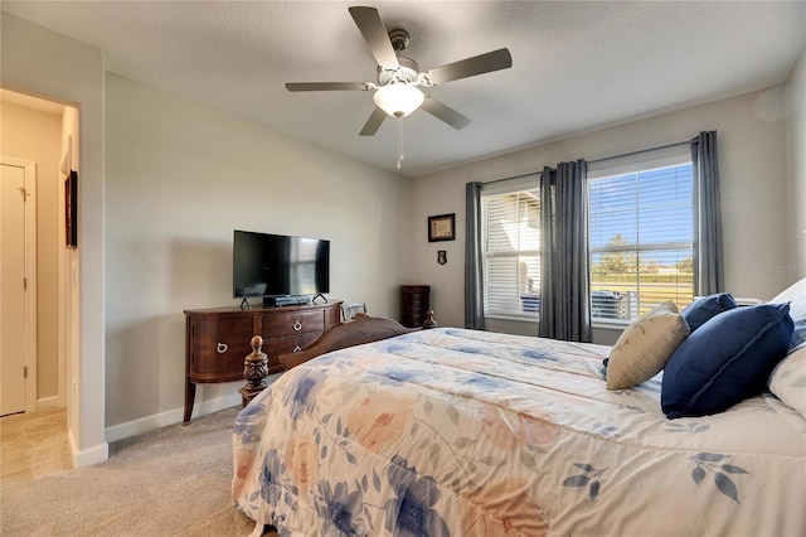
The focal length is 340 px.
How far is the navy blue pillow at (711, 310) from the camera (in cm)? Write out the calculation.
Edges: (685, 321), (731, 295)
Physical span ~ 21.7 cm
Span in pixels = sqrt((731 - 685)**2 + (321 - 295)**2) = 53 px
Distance = focal length * physical span / span in pixels = 340 * 21.7 / 53 = 139.2 cm
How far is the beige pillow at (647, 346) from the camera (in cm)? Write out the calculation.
Edges: (675, 305), (610, 390)
Physical span ~ 38.0 cm
Span in pixels = sqrt((675 - 610)**2 + (390 - 305)**2) = 107 px
Distance = focal length * physical span / span in pixels = 340 * 38.0 / 107 = 120.7 cm
